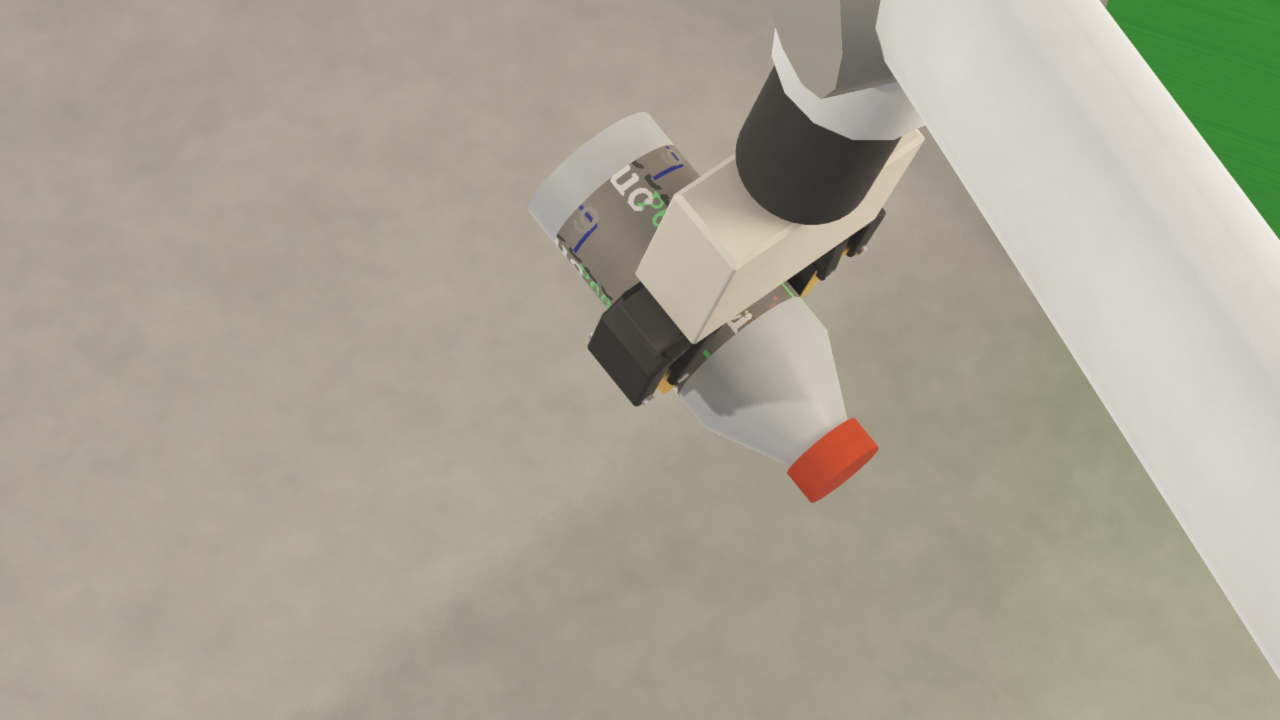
The spot at pixel (698, 441) lies at a distance from the bottle at (751, 355) of about 1.4m.
distance from the spot at pixel (1014, 163) to the spot at pixel (265, 136) is roughly 2.0m
Of the spot at pixel (371, 112) and the bottle at (751, 355), nearest the camera position is the bottle at (751, 355).
